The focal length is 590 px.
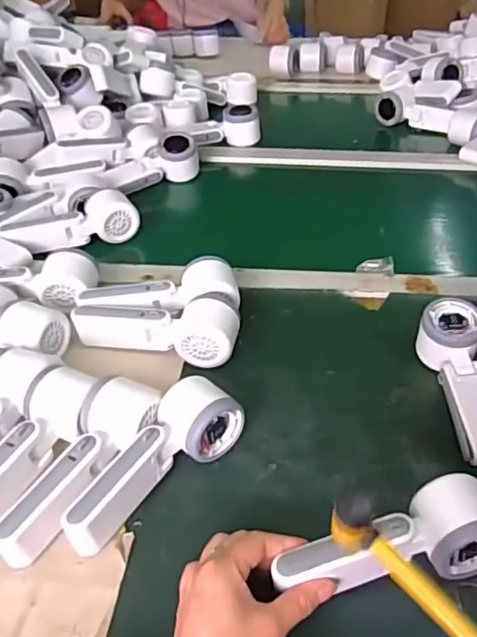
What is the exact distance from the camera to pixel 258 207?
3.480 ft

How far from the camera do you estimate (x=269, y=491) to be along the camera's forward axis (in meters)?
0.491

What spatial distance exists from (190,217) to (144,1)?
1.115 metres

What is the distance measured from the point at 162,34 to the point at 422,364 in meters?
1.148

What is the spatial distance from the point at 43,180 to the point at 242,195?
0.337 metres

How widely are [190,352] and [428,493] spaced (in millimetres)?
270

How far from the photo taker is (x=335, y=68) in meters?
1.311

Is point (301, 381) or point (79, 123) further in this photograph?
point (79, 123)

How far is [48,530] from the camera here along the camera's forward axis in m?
0.447

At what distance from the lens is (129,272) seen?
73.0 centimetres

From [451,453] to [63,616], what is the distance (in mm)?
328

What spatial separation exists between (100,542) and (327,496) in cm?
18.1

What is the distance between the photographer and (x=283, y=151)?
3.206 ft

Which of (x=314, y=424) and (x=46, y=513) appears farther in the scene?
(x=314, y=424)

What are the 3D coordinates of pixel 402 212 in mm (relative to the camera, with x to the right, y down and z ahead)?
(278, -178, 985)

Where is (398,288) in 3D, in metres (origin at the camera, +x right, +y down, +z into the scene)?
(0.188, -0.035, 0.682)

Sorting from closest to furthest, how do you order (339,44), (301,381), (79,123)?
(301,381)
(79,123)
(339,44)

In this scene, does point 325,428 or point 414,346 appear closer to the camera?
point 325,428

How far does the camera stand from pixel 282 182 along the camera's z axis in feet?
3.419

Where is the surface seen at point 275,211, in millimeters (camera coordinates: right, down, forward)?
(68, -190, 1058)

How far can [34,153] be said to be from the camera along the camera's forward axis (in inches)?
36.31

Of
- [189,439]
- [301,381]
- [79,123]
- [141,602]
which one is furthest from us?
[79,123]

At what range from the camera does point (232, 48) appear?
4.940 ft
